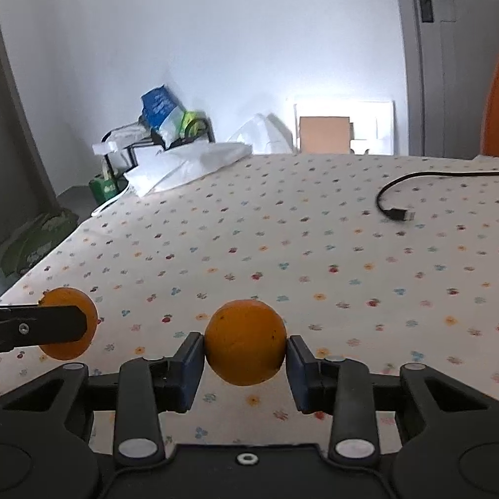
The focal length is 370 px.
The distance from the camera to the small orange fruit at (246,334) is 13 cm.
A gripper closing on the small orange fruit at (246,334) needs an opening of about 3 cm.
